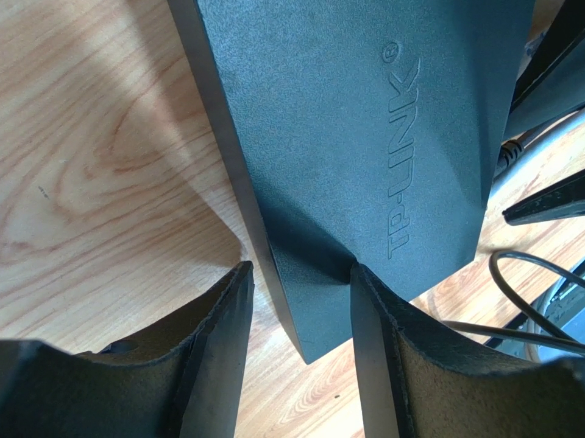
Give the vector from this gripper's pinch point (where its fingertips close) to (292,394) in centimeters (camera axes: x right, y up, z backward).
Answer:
(-0.3, -8.7, -9.0)

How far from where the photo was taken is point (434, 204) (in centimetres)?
15.0

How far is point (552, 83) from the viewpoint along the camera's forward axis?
0.461 feet

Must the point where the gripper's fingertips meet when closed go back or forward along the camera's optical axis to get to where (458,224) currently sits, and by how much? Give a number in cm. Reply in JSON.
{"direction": "forward", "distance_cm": 1.9}

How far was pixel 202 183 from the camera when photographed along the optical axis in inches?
4.89

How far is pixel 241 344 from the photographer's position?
11.3cm

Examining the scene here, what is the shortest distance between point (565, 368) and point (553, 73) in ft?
0.47

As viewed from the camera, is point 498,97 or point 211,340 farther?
point 498,97

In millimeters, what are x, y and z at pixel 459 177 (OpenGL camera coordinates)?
(63, 16, -147)

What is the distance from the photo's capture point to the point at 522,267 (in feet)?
1.03

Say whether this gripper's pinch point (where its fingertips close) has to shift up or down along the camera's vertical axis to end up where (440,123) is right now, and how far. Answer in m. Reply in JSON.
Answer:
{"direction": "up", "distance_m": 0.051}

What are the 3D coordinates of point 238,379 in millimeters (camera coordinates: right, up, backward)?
(-15, -46, -112)

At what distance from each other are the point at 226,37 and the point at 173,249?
76 millimetres

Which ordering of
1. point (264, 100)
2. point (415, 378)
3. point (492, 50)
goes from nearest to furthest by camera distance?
point (415, 378), point (264, 100), point (492, 50)

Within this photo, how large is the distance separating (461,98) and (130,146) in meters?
0.10

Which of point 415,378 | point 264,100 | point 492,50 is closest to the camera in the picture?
point 415,378

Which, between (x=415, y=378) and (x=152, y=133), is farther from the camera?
(x=152, y=133)

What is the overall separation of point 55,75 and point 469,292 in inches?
11.12

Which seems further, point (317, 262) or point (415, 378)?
point (317, 262)

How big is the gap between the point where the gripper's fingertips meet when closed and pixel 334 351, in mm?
105

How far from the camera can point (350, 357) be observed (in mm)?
250

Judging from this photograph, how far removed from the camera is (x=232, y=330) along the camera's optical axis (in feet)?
0.33

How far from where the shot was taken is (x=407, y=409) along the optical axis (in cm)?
6.4

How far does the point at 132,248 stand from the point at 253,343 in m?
0.09

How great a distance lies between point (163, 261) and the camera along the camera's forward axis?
0.13 meters

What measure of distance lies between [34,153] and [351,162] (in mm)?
82

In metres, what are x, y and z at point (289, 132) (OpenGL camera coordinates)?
(-0.001, 0.021, -0.099)
